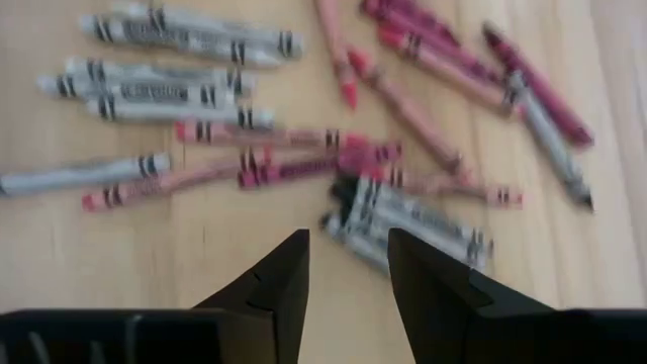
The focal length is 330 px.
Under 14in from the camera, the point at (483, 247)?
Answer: yes
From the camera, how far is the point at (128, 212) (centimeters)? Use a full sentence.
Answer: The point at (128, 212) appears at a camera distance of 14.8cm.
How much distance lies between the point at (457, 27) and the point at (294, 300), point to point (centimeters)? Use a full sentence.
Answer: The actual distance between the point at (457, 27) and the point at (294, 300) is close to 17.8cm.
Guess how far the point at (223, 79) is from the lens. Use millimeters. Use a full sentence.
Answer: The point at (223, 79) has a depth from the camera of 154mm.
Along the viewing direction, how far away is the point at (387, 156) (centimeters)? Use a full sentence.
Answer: The distance from the camera to the point at (387, 156) is 16.6cm.
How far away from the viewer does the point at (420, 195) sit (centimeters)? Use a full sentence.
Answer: In this image, the depth of the point at (420, 195) is roughly 17.2cm.
